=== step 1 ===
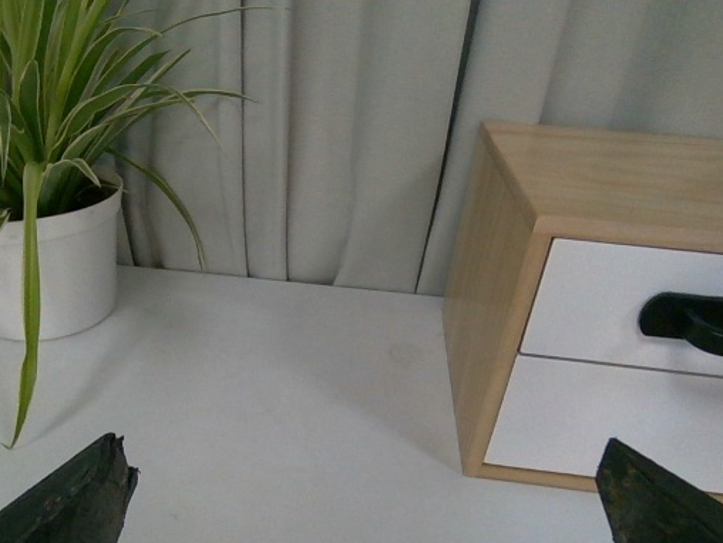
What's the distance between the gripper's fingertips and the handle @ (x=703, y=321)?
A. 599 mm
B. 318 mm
B
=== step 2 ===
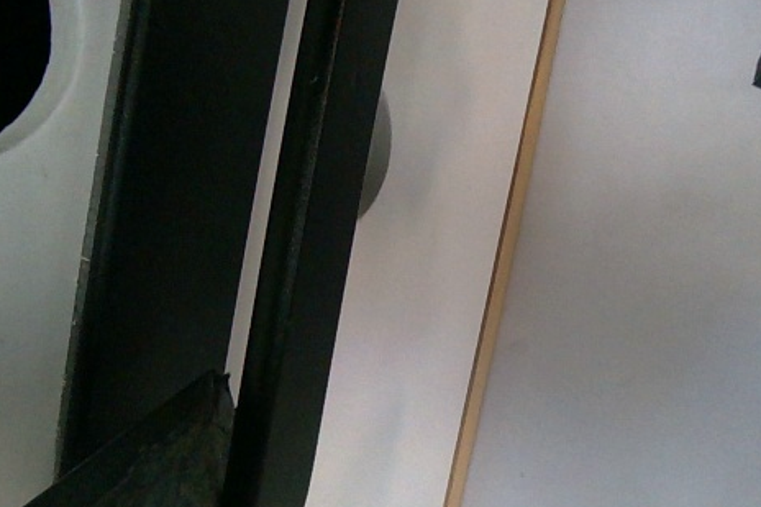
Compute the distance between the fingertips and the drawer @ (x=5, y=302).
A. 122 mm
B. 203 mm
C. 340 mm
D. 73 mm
D
